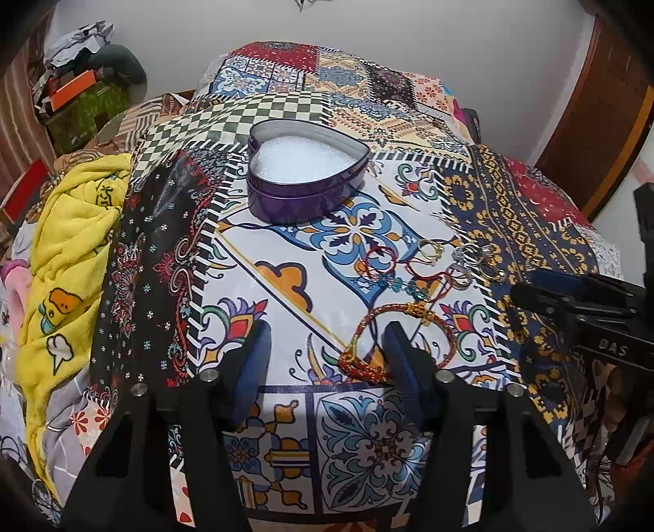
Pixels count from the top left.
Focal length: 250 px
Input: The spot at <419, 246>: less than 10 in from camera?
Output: Yes.
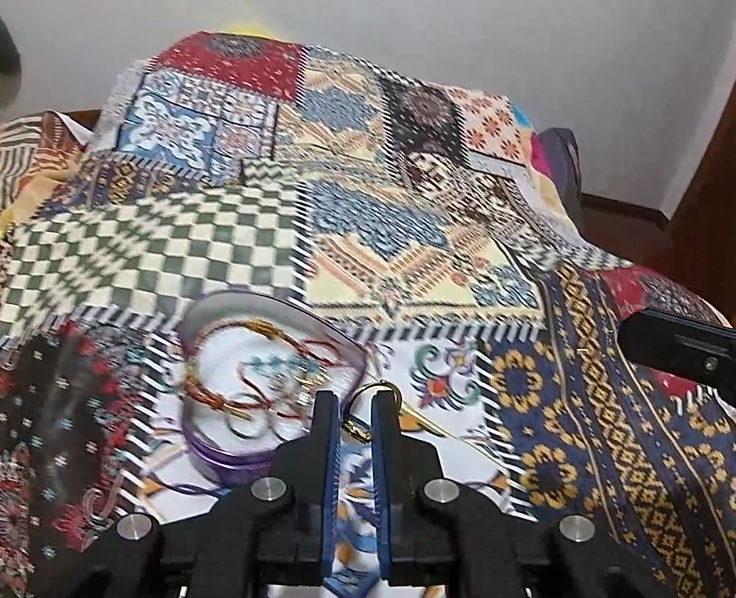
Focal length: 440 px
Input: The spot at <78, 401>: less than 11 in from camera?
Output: Yes.
